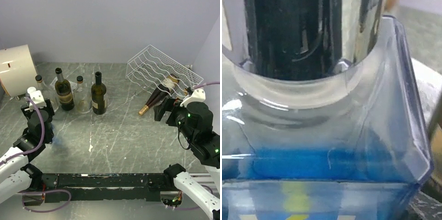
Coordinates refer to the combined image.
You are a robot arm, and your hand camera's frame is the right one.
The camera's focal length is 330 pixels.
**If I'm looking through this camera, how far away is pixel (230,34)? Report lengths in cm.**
6.7 cm

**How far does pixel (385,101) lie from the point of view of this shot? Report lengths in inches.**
3.1 in

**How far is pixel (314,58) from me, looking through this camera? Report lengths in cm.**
6.8 cm

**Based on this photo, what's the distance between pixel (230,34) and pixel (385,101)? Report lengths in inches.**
1.5 in

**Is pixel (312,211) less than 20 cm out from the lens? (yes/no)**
Yes

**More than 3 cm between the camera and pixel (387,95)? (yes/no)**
Yes

